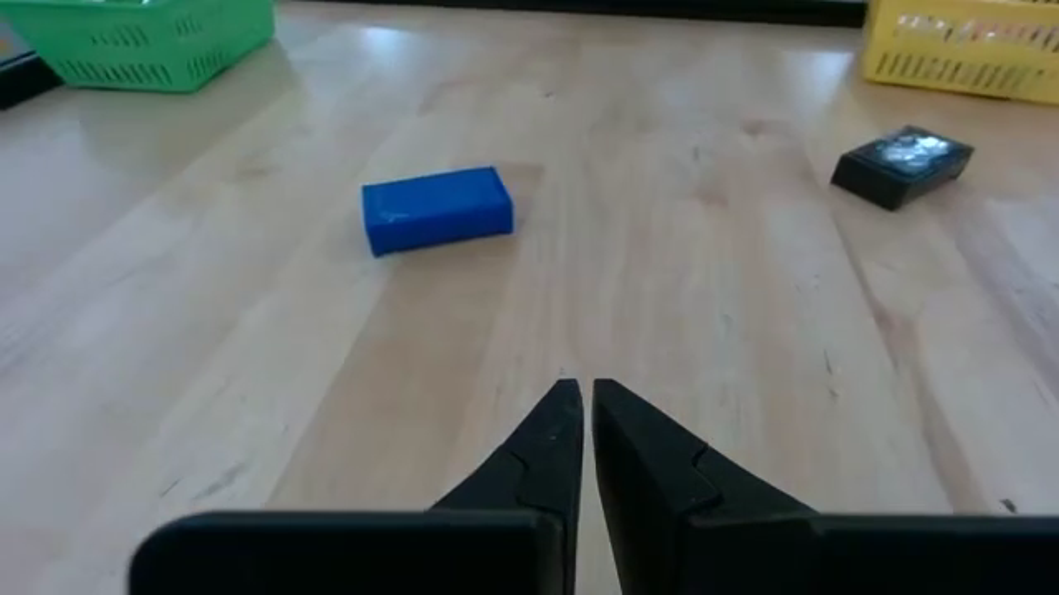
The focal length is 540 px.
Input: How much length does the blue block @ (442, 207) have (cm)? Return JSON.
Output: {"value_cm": 6}
